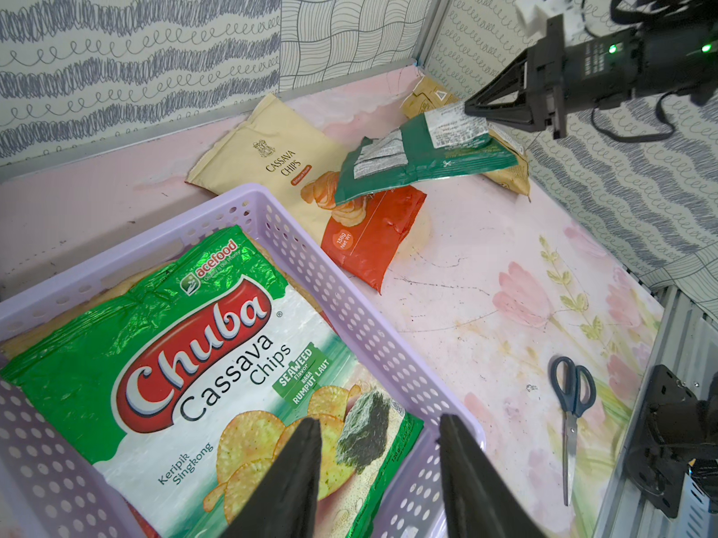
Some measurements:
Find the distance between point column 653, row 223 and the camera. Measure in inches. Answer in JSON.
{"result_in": 21.5}
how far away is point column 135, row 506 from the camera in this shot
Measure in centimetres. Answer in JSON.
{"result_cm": 22.5}
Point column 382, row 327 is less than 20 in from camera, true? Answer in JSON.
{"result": true}
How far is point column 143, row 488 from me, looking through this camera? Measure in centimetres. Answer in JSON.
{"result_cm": 23.0}
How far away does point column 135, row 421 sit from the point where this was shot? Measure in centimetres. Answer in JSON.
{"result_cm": 24.3}
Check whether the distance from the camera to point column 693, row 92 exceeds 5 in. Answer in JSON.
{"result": true}
